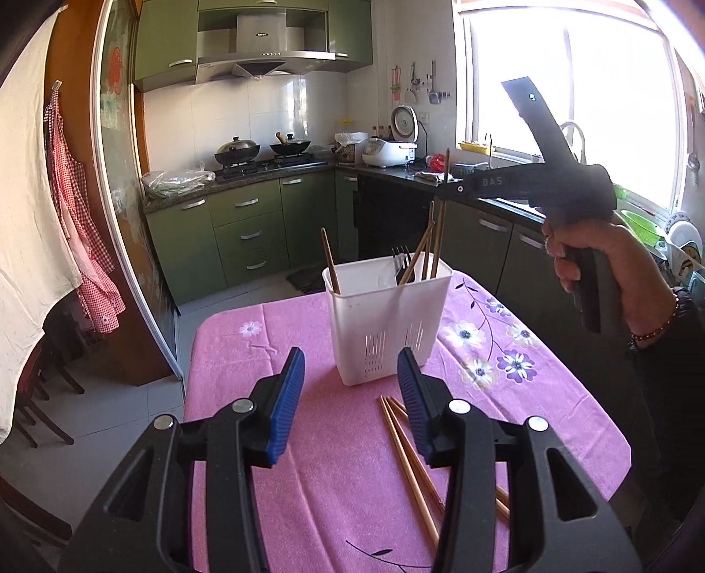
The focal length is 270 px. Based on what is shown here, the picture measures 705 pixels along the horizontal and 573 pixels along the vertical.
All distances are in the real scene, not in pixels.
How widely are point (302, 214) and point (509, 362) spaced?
5.373ft

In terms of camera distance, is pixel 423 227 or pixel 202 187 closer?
pixel 423 227

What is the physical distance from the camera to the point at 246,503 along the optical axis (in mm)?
46

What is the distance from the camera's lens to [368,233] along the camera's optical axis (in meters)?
1.60

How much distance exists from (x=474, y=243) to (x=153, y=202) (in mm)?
1692

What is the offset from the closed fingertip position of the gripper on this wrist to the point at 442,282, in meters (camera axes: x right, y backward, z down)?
(0.103, -0.159, -0.042)

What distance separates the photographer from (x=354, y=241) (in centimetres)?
183.3

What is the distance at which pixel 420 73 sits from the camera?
138.0 cm

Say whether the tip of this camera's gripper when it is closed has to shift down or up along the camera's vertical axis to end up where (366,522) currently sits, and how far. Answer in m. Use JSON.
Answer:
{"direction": "down", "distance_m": 0.200}

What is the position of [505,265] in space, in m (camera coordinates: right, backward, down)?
(0.584, -0.898, -0.090)

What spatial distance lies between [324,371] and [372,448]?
136 mm

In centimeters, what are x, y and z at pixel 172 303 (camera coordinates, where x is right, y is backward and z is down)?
(-120.1, -154.9, 9.8)

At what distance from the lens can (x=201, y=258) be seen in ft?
5.00

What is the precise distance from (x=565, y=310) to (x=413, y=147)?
4.136ft

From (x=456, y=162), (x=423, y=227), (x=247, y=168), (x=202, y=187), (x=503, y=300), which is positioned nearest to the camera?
(x=503, y=300)

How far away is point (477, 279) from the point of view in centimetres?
104.5

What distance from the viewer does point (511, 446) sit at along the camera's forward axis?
0.06m

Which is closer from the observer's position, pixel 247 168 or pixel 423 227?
pixel 423 227

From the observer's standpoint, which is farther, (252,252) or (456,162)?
(252,252)

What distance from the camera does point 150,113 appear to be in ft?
4.04

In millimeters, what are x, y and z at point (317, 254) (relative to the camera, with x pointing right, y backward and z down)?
(-238, -2009, -254)

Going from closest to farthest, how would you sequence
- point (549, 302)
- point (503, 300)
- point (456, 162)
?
point (549, 302) → point (503, 300) → point (456, 162)

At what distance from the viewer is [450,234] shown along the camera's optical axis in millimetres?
1095

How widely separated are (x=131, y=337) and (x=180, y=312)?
2.335 ft

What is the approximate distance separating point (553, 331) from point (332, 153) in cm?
185.5

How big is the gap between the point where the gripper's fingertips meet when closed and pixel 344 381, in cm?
23.4

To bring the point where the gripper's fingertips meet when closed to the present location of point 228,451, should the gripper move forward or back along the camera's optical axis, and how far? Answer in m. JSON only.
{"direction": "back", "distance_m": 0.069}
